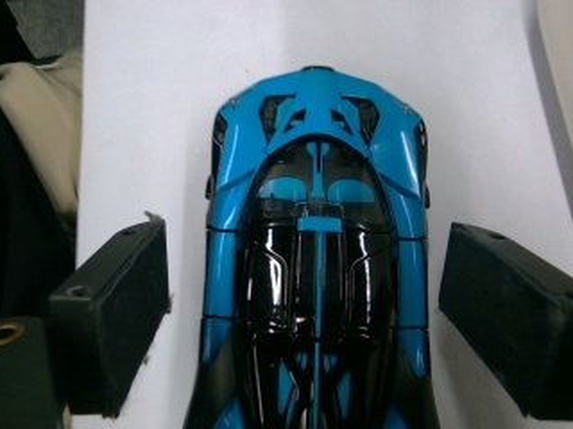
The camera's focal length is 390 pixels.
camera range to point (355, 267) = 10.4 cm
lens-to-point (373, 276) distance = 10.4 cm
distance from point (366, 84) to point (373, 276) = 6.6 cm
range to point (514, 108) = 15.0 cm
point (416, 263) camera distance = 11.1 cm
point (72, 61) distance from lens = 28.7 cm
